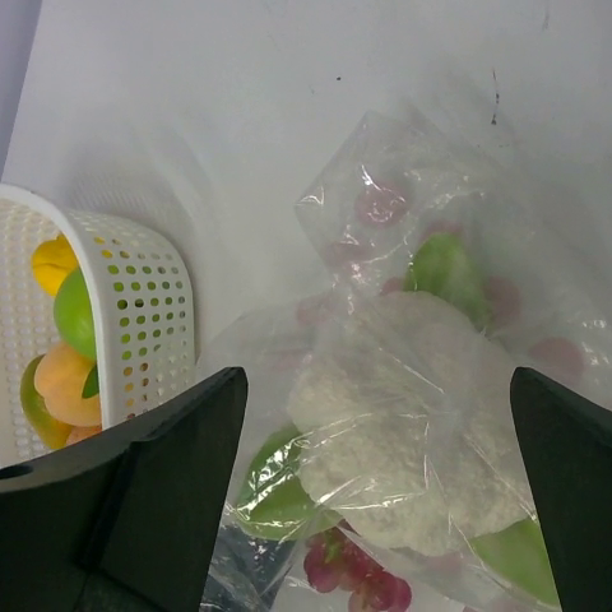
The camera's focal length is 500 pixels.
Q: After a quarter turn to the right, which edge would the basket at column 135, row 273 be closer to, the bottom or top?
A: top
Q: In the camera image, which way does the gripper travel when it goes straight from the green apple at column 73, row 302 over to the green leaf at column 444, row 270: right or left?
A: right
Q: Listing the green apple at column 73, row 302 and the green leaf at column 444, row 270 by position from left to right, someone accidentally reversed the order. Which ended up last, the green apple at column 73, row 302 or the green leaf at column 444, row 270?
A: the green apple
